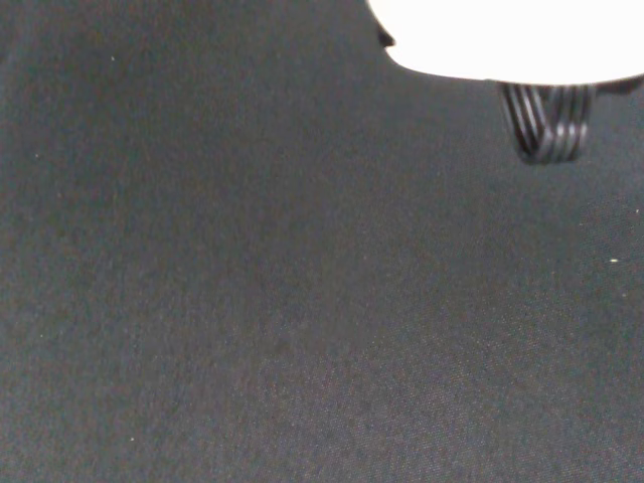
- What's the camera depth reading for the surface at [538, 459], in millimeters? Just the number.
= 210
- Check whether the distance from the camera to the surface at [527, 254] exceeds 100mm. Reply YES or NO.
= YES
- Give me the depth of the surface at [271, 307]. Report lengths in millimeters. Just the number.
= 218
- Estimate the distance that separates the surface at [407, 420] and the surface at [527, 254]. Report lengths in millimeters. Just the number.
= 71
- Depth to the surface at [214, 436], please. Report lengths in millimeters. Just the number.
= 219
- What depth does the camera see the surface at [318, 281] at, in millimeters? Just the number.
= 217
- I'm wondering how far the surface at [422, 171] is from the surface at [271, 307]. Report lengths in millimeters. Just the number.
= 72
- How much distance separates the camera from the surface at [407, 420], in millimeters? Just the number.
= 214
